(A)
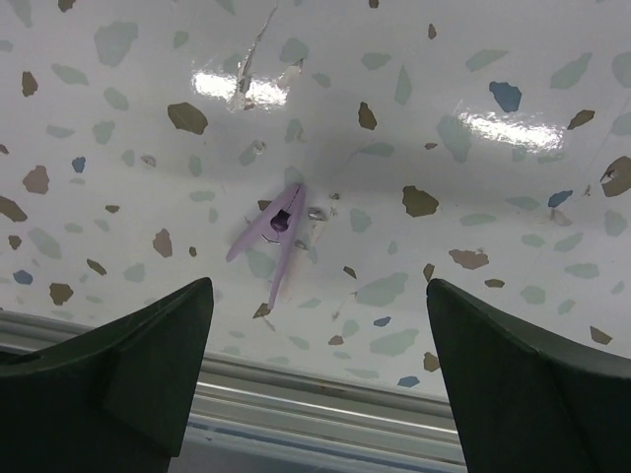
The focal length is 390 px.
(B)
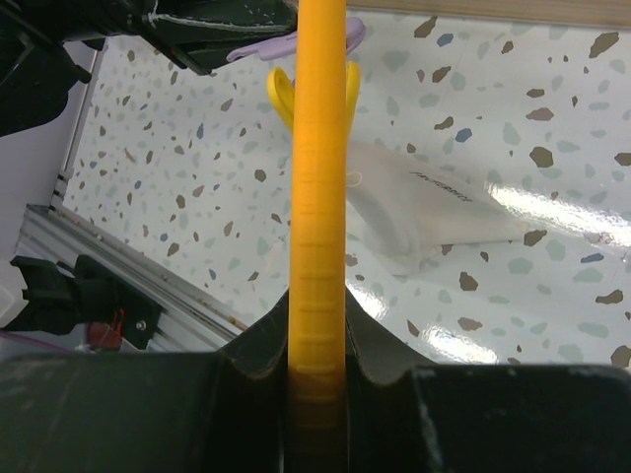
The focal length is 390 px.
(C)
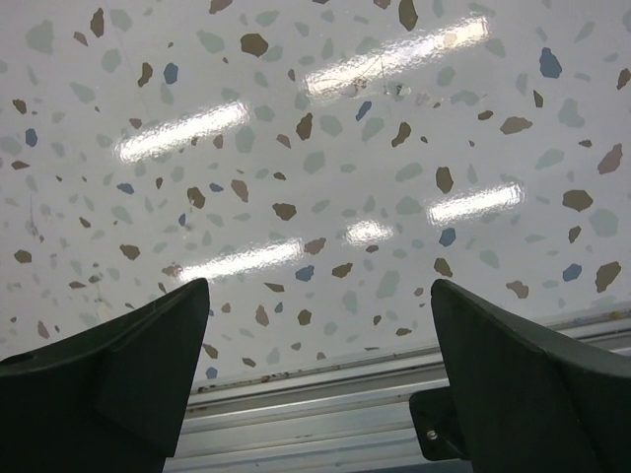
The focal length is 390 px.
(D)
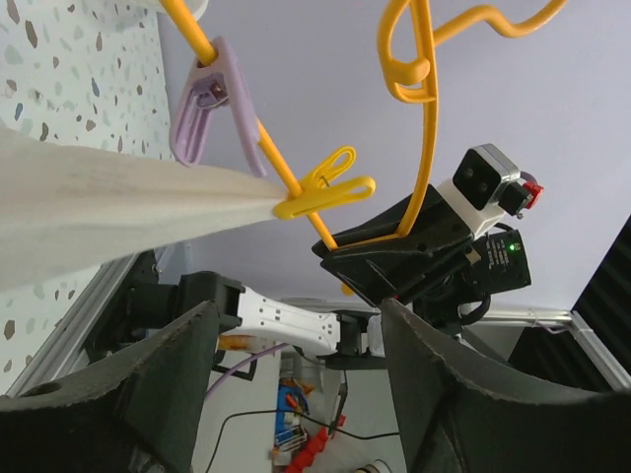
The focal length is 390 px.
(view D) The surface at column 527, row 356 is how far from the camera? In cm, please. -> 304.2 cm.
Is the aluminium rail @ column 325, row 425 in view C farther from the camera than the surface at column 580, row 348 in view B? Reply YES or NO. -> YES.
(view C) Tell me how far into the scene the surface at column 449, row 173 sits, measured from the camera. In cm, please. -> 29.5 cm.
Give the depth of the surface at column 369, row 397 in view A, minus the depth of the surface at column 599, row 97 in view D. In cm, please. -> -37.8 cm.
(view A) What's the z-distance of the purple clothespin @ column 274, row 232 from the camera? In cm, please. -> 20.1 cm.
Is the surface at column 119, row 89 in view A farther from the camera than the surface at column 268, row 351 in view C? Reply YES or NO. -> NO.
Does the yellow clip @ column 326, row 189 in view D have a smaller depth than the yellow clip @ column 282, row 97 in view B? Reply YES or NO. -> NO.
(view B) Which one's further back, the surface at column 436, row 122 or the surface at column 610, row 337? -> The surface at column 436, row 122.
